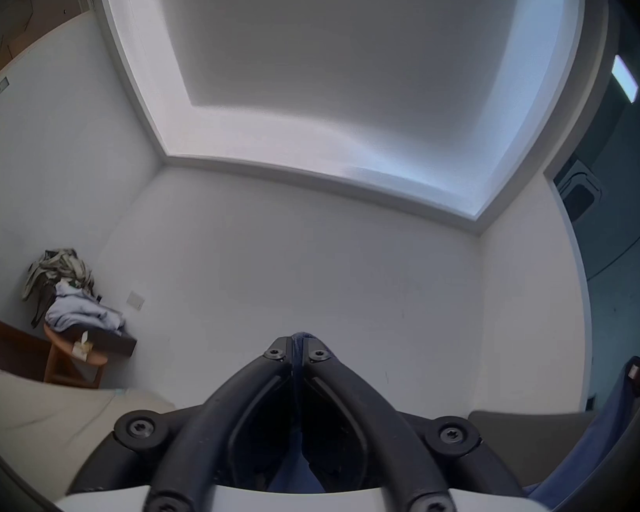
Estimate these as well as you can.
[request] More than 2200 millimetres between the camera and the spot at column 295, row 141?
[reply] no
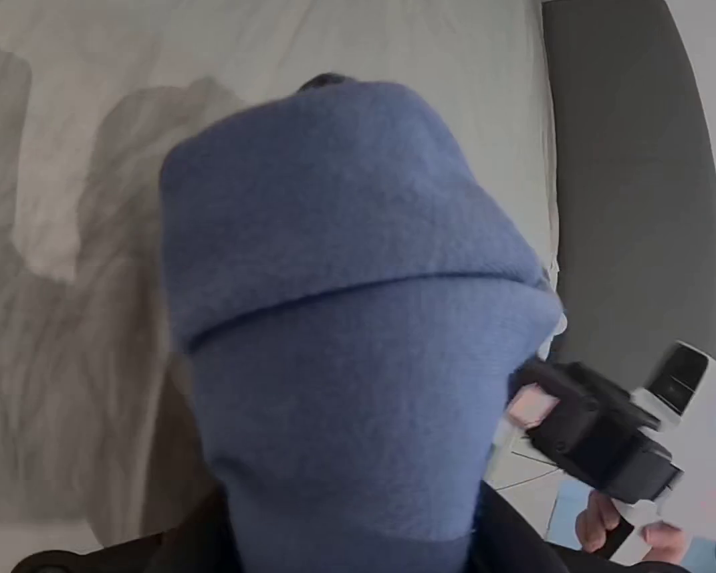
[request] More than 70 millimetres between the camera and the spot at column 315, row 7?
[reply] yes
